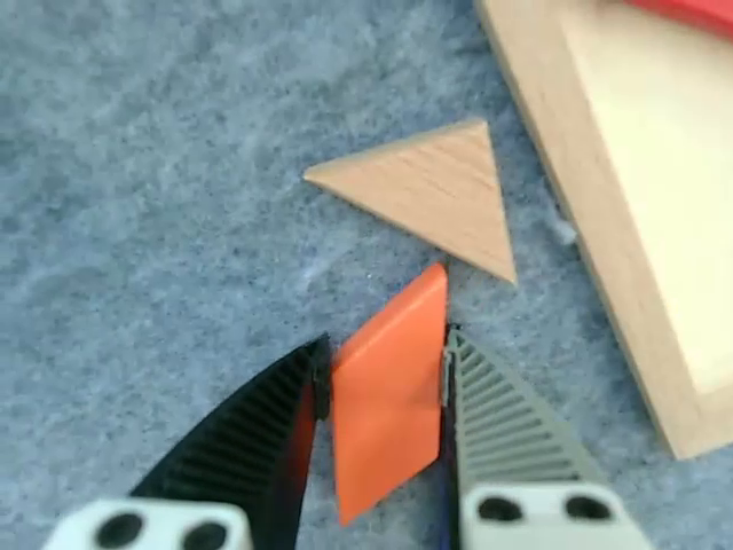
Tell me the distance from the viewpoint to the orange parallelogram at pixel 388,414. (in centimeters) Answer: 11.9
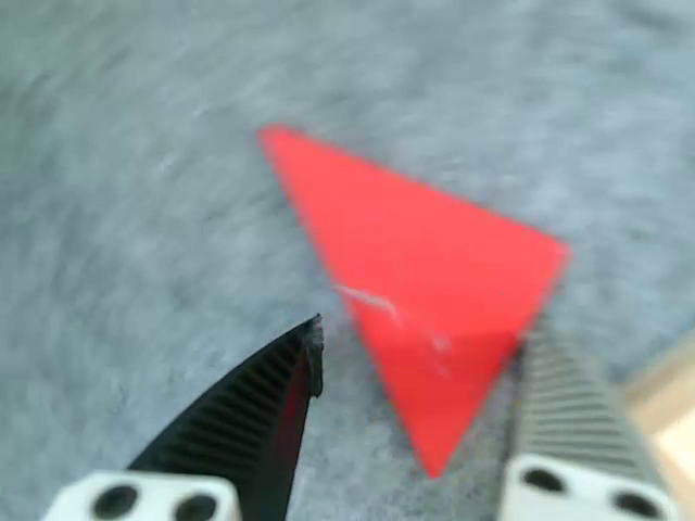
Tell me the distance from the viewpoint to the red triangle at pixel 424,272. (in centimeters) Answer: 11.3
